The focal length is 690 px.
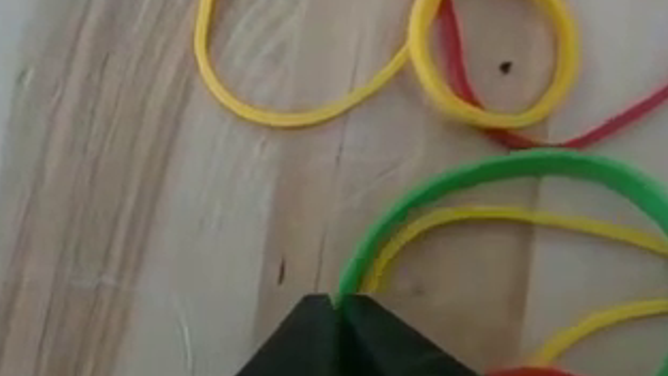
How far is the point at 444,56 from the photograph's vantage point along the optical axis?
0.114 metres

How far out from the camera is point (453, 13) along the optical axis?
115mm

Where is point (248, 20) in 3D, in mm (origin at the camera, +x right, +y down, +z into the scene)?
(-14, -27, 111)

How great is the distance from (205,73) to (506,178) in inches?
2.01

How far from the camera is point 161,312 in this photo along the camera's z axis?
107mm

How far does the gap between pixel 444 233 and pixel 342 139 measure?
2.2 cm

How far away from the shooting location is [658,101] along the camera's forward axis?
0.389 feet

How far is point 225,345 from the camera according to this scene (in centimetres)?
10.8

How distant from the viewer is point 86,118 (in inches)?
4.22

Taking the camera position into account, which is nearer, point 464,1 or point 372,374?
point 372,374

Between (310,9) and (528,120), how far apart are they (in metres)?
0.039

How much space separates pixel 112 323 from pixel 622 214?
0.084 meters

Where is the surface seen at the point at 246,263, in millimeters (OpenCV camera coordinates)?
(-14, 12, 109)

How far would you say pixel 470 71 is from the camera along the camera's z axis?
0.115 meters

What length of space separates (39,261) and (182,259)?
23 millimetres

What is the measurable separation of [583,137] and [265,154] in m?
0.052

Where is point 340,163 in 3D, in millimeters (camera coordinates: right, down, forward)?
(1, -4, 112)

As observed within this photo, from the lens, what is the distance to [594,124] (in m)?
0.117

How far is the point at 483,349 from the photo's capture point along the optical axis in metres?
0.113

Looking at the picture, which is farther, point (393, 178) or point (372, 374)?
point (393, 178)
